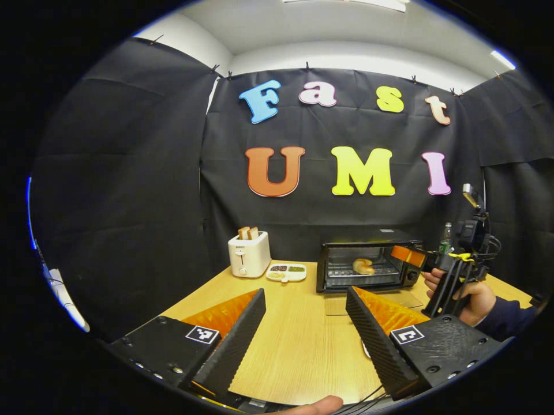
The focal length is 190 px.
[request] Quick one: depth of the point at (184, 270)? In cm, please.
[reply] About 78.9 cm.
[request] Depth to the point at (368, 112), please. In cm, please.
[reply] Somewhere near 84.0 cm.
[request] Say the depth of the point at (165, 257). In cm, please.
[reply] Maybe 70.3 cm.
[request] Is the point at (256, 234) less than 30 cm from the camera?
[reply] No
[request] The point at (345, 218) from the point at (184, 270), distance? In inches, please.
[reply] Roughly 33.7 in in a straight line.
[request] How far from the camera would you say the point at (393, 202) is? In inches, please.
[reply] Somewhere near 31.7 in.
